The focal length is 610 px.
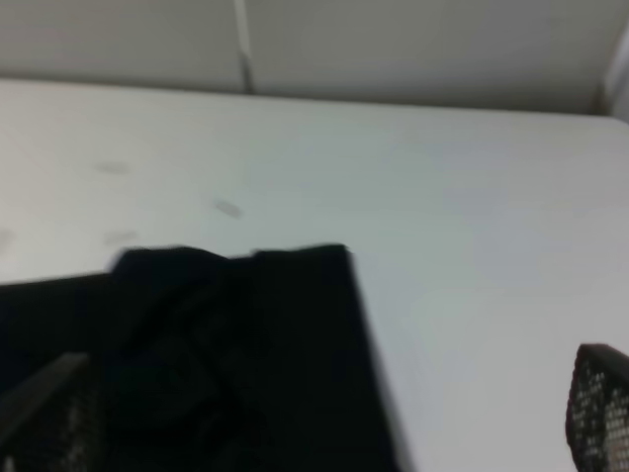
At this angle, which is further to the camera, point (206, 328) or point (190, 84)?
point (190, 84)

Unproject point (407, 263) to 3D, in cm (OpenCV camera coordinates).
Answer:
(8.6, 2.6, 57.5)

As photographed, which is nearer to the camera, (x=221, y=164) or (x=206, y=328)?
(x=206, y=328)

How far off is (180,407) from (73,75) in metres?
0.45

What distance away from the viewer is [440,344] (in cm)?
51.9

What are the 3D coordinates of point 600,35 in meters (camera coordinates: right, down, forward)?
(0.298, -0.209, 0.648)

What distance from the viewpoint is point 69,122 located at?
2.259 ft

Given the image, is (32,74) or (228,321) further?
(32,74)

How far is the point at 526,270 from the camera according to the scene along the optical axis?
573 mm

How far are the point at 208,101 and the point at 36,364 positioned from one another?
1.163ft

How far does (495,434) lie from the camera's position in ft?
1.53

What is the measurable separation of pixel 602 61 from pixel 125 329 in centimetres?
56.4

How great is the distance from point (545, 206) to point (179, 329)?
1.241ft

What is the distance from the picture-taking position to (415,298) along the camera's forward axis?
54.8cm

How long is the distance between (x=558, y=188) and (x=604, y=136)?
10.5 centimetres

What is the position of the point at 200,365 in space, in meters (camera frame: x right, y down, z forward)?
(-0.090, 0.102, 0.489)

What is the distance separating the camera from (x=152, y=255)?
1.846ft

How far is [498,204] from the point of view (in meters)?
0.62

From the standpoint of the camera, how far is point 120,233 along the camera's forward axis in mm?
595

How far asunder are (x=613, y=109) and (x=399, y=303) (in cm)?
38.8

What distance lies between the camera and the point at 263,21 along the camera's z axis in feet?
2.14
